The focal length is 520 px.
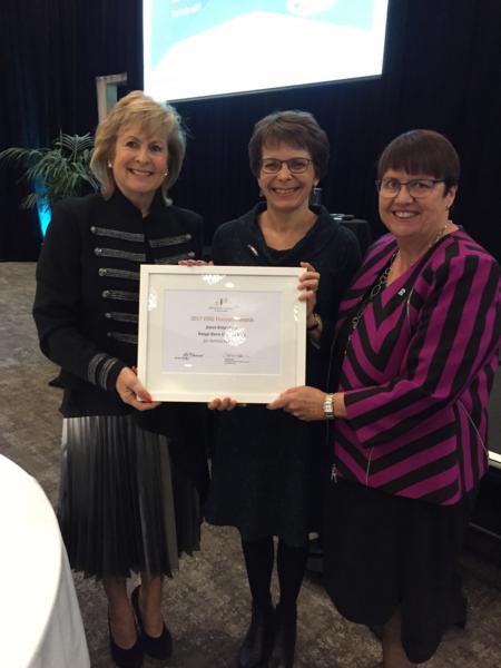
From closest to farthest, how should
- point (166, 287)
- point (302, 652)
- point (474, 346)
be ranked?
point (474, 346)
point (166, 287)
point (302, 652)

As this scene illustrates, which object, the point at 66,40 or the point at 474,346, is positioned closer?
the point at 474,346

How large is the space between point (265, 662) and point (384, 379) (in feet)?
3.49

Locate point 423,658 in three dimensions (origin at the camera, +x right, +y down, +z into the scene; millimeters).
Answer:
(406, 762, 1218)

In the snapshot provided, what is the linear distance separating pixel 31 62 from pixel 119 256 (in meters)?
7.54

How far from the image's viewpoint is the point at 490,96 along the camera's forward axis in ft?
9.27

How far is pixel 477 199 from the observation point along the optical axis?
116 inches

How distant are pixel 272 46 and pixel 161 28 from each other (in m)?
1.40

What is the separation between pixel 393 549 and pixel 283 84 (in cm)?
317

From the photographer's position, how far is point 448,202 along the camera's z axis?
112 centimetres

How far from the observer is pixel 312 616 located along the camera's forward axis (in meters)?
1.88

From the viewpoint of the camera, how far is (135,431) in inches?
55.9

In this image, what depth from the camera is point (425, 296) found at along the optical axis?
3.52ft

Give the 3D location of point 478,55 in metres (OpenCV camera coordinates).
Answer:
(1.25, -1.53, 2.84)

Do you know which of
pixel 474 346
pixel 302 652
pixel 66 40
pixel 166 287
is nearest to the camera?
pixel 474 346

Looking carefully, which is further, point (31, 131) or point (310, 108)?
point (31, 131)

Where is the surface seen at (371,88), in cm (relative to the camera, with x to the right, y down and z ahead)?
(81, -164, 346)

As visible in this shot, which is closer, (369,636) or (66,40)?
(369,636)

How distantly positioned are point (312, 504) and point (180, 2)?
4185 mm

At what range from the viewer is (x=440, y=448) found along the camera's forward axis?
113 centimetres

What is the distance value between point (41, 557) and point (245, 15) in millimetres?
3852

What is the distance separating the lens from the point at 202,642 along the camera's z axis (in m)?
1.74

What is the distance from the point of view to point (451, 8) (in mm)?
2904
